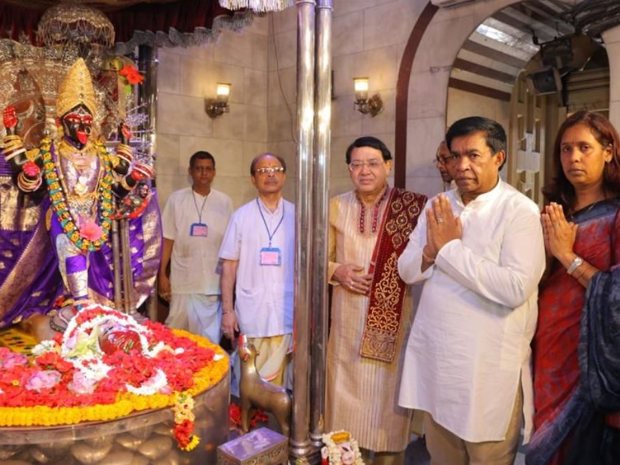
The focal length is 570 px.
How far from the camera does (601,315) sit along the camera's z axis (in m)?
2.02

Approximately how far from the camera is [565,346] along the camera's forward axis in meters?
2.17

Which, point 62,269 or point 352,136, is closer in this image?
point 62,269

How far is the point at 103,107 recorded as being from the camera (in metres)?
4.65

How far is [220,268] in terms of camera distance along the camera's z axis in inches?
183

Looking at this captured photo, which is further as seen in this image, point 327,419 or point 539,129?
point 539,129

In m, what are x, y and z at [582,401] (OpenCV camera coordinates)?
(0.99, 0.61, 2.07)

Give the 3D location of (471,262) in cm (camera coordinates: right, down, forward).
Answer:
(61, 11, 215)

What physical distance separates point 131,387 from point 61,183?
173 centimetres

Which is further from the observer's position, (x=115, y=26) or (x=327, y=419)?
(x=115, y=26)

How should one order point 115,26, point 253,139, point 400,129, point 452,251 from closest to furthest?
point 452,251 < point 115,26 < point 400,129 < point 253,139

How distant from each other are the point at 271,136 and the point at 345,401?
4515mm

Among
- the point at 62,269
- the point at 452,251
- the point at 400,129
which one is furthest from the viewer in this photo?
the point at 400,129

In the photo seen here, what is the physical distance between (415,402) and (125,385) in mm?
1276

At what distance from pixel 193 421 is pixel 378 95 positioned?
4.17m

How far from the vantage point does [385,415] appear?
9.46ft

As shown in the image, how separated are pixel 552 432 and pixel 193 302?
129 inches

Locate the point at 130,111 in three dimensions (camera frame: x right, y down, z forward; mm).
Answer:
(-1638, -1107, 5191)

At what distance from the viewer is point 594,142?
6.86ft

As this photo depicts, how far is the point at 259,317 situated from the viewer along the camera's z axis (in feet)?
11.6

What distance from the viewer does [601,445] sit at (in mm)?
2072

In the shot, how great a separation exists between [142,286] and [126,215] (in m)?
0.68

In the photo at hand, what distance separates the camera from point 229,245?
361 centimetres
